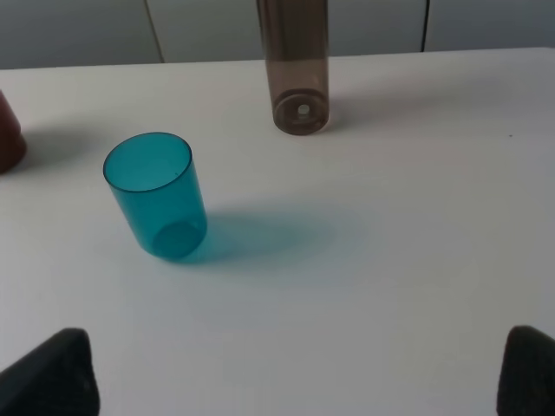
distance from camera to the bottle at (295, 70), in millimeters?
495 mm

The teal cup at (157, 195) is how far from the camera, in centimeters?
39.2 cm

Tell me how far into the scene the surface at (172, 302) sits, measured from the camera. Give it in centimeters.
42.2 cm

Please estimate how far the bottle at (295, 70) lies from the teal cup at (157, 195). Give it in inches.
7.5 in

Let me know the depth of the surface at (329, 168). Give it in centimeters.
50.9 cm

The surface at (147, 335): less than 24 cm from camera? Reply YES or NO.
NO

